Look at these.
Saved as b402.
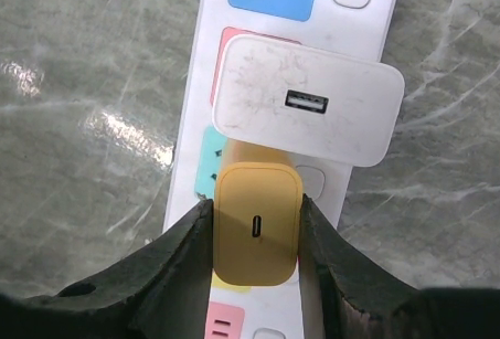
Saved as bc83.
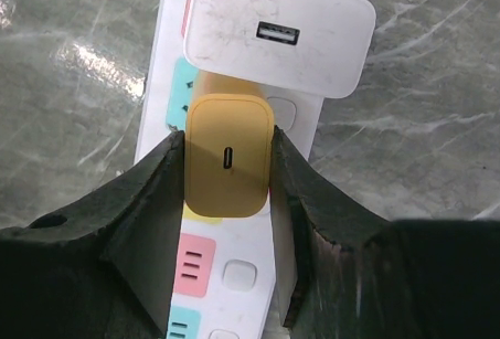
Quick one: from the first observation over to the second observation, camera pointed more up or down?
Down.

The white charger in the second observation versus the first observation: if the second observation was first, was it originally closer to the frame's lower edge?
No.

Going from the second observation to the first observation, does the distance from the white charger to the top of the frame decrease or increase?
Increase.

